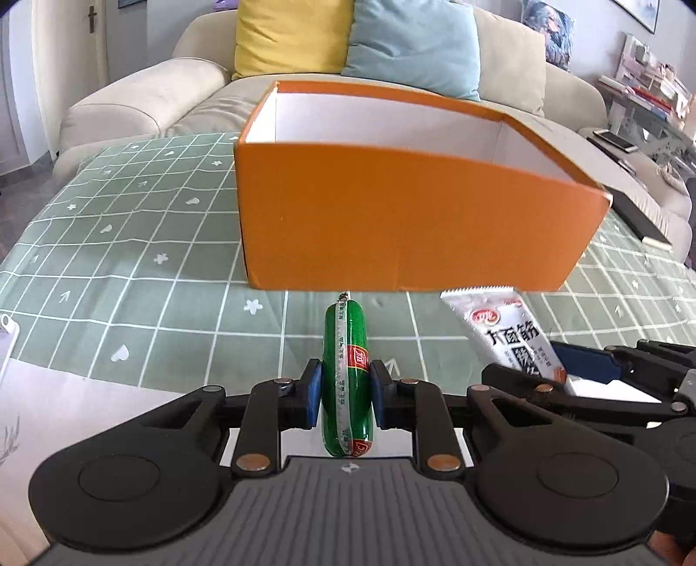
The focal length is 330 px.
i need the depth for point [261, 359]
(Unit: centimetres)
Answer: Looks like 20.2 cm.
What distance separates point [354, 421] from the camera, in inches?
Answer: It's roughly 4.8 in from the lens.
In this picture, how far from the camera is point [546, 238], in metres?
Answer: Point [546, 238] sits about 0.225 m away.
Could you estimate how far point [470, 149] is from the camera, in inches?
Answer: It's 14.9 in away.
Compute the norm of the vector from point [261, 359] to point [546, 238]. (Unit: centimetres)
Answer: They're about 23.3 cm apart.
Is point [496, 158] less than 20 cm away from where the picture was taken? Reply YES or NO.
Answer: NO
